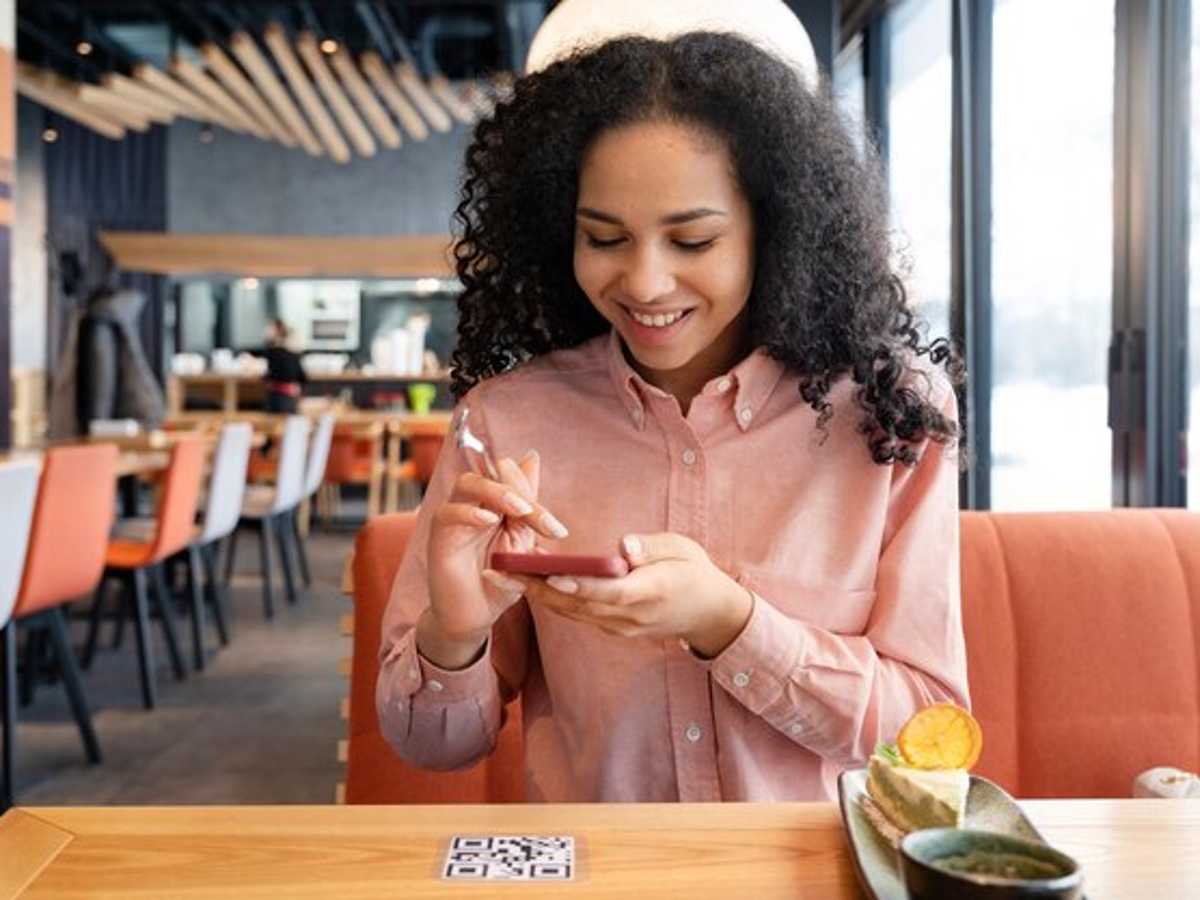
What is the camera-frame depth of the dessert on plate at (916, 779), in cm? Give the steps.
Edges: (927, 705), (926, 829)
Real size across the view: about 9.1 cm
Size in pixels = sqrt((927 - 926)^2 + (829 - 705)^2) = 124 px
Focal length: about 1300 px
Depth = focal length * real size / size in pixels = 1300 * 9.1 / 124 = 95.4 cm
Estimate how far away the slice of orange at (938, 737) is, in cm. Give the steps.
Edges: (894, 740), (982, 739)
Real size across the view: about 6.6 cm
Size in pixels = sqrt((982 - 894)^2 + (740 - 739)^2) = 88 px
Depth = focal length * real size / size in pixels = 1300 * 6.6 / 88 = 97.5 cm
